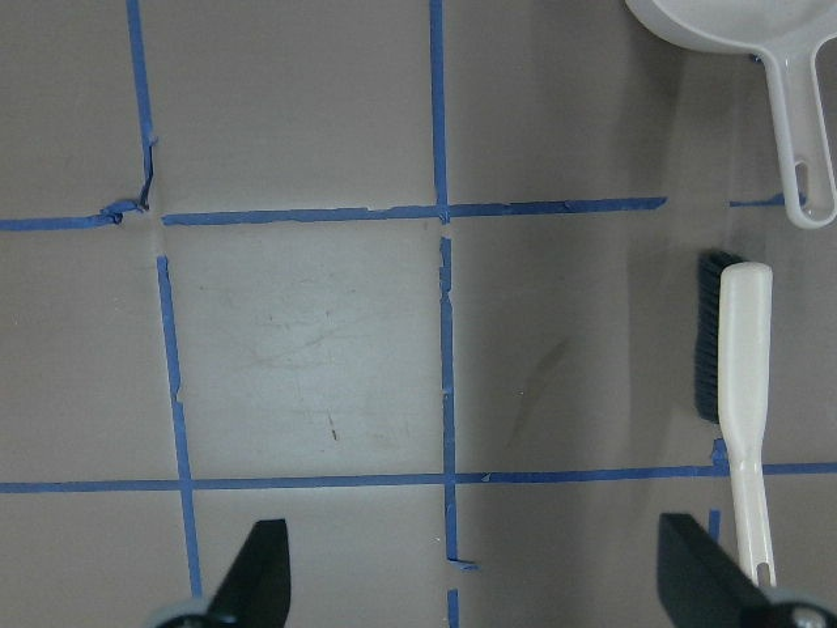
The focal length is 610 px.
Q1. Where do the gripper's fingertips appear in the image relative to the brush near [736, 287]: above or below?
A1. below

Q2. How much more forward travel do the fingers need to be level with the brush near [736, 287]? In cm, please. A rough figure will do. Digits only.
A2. 31

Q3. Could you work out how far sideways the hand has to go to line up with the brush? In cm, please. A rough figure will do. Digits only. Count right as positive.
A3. +22

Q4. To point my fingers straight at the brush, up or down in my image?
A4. up

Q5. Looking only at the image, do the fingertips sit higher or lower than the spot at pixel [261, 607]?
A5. higher

